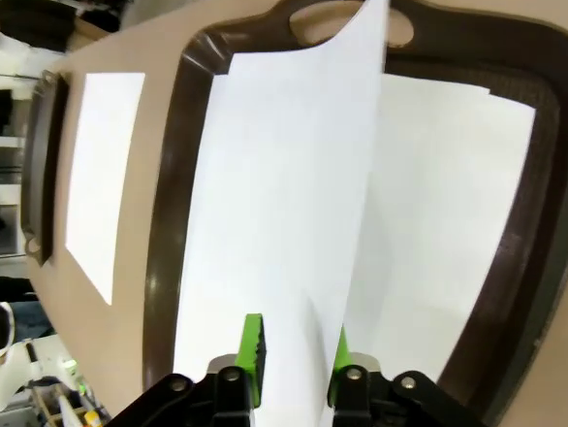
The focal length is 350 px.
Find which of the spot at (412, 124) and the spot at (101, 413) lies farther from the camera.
The spot at (101, 413)
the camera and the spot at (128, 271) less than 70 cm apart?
Yes
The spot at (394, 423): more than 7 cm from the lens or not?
Yes
